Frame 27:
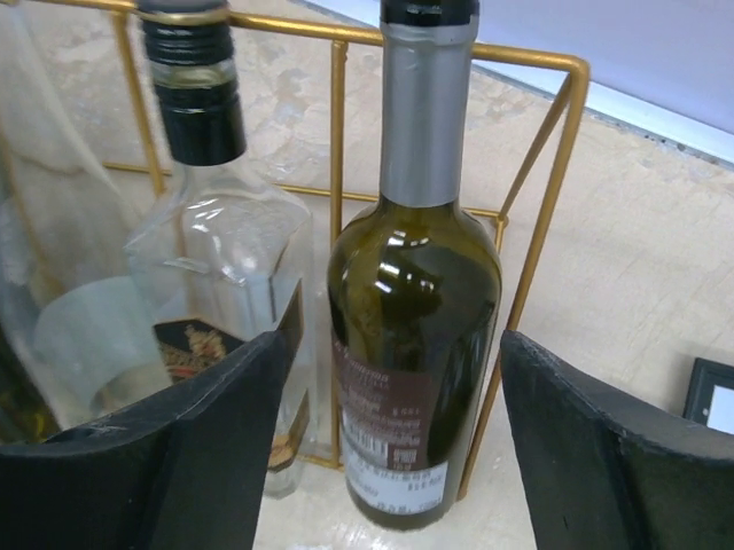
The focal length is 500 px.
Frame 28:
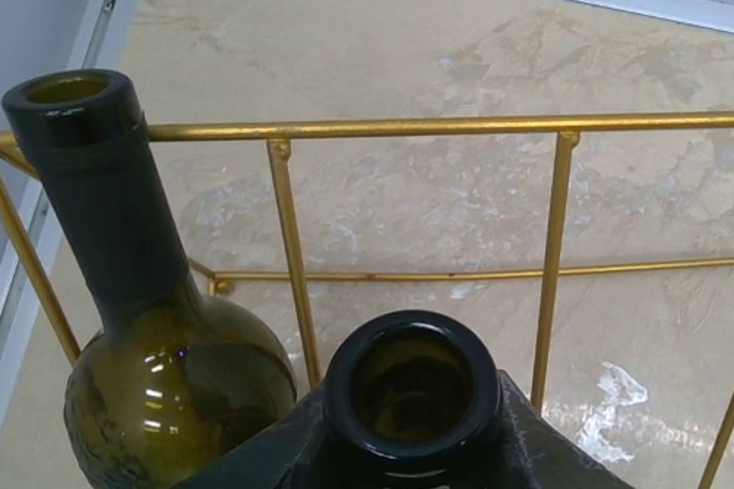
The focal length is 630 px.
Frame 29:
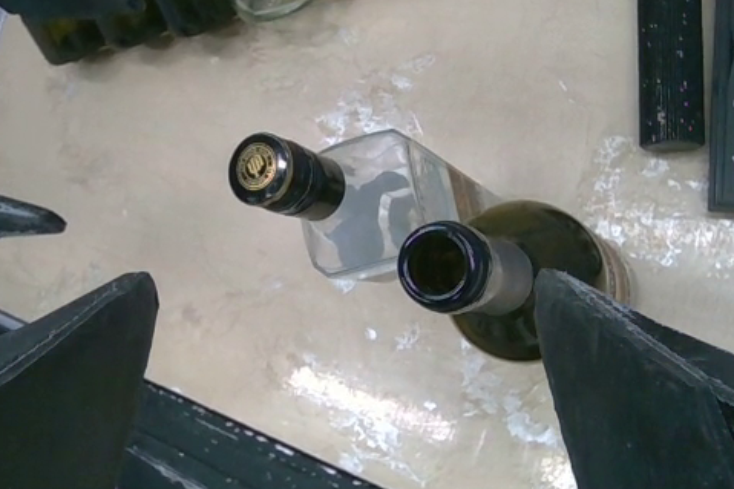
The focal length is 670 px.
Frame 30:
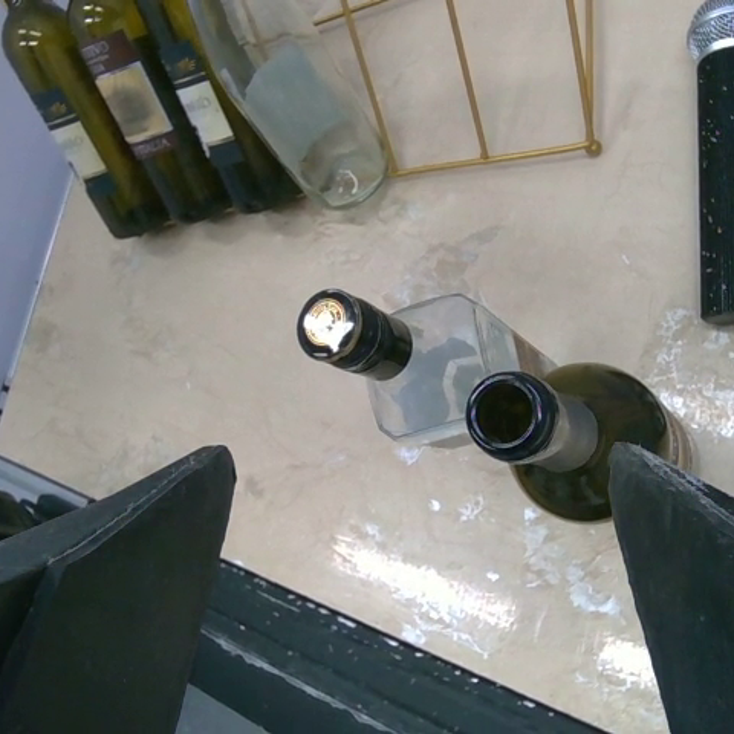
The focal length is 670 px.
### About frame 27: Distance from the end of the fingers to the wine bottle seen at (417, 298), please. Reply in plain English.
The distance separating the wine bottle seen at (417, 298) from the fingertips is 4.3 cm.

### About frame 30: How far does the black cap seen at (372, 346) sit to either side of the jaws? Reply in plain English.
The horizontal offset in the image from the tool tip to the black cap seen at (372, 346) is 1.8 cm to the left.

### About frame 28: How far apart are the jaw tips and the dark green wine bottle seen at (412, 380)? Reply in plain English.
Straight-line range from the fingertips to the dark green wine bottle seen at (412, 380): 2.0 cm.

